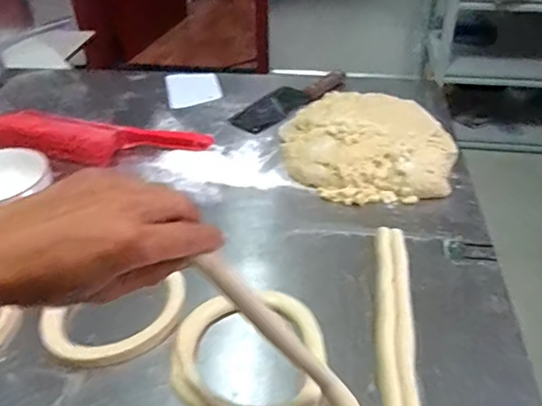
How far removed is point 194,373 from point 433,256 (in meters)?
0.34

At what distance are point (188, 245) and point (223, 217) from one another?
0.45m

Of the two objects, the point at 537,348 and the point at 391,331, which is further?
the point at 537,348

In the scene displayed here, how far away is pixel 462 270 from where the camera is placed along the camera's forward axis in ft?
2.17

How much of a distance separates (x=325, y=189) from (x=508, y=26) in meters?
2.10

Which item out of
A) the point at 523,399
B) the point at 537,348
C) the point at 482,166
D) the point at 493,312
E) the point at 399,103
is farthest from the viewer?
the point at 482,166

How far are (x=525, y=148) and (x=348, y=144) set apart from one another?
6.080 feet

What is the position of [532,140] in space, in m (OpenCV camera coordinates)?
(1.183, -0.281, 2.348)

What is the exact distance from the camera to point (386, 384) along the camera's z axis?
1.706 ft

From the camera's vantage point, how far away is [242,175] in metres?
0.85

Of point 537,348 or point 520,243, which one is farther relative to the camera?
point 520,243

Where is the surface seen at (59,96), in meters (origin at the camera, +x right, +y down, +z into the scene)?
(-0.476, -0.239, 1.168)

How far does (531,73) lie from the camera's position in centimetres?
231.9

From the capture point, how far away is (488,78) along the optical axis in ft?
7.56

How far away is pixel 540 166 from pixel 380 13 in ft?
3.75

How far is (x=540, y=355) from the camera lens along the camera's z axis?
1564mm

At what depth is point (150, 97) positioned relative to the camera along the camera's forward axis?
3.484 ft

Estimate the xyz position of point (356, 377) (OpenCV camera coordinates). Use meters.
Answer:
(0.090, 0.185, 0.550)

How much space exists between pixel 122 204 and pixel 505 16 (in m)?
2.57

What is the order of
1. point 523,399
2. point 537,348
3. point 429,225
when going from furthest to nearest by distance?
1. point 537,348
2. point 429,225
3. point 523,399

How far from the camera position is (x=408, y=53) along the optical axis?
2683mm

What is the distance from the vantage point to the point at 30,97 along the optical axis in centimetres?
115.2

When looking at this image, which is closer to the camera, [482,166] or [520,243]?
[520,243]
